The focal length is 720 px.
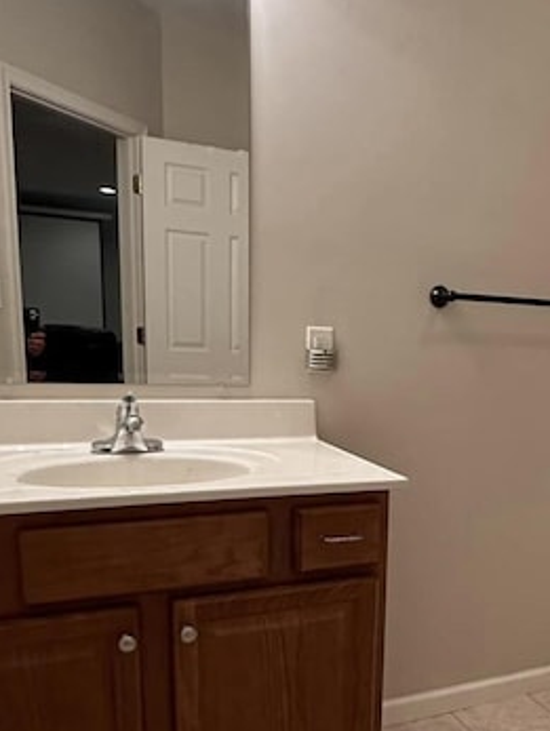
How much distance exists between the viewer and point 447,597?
75.1 inches

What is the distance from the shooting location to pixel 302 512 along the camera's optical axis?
1260 millimetres

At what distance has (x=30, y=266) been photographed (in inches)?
63.7

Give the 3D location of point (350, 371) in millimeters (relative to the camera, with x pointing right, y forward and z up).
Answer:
(201, 1792, -28)

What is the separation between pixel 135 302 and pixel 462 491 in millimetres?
951

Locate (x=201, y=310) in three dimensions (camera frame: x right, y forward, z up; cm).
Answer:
(-14, 169, 10)

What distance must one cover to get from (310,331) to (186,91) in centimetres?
55

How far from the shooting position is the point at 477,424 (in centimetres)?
190

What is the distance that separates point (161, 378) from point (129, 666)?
0.67m

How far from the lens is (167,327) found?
168 centimetres

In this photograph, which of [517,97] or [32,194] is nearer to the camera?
[32,194]

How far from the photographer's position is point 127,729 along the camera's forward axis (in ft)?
3.89

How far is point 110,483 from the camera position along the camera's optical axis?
148 centimetres

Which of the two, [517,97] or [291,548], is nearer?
[291,548]

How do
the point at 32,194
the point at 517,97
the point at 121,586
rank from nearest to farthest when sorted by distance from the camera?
the point at 121,586
the point at 32,194
the point at 517,97

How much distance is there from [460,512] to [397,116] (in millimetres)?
1009

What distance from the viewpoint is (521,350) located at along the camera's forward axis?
1929 millimetres

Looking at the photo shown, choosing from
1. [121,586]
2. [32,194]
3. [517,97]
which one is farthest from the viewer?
[517,97]

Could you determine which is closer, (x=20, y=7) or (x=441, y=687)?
(x=20, y=7)

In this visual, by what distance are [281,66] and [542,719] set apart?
5.94 ft

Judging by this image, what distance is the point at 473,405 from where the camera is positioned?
1.89m

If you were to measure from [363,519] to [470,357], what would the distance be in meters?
0.76

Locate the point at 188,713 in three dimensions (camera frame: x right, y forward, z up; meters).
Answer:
(-0.14, 1.21, -0.60)
